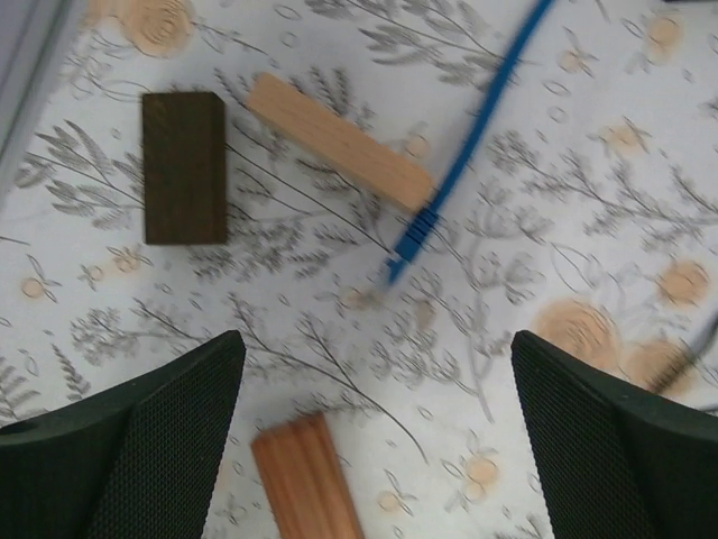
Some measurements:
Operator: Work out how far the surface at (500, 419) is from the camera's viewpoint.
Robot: 20.3cm
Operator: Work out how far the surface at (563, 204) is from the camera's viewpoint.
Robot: 20.0cm
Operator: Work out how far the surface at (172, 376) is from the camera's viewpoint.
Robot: 10.4cm
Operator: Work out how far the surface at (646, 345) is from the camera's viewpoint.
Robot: 19.9cm
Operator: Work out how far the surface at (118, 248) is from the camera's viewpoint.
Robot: 20.9cm
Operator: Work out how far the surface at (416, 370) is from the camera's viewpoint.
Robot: 20.4cm
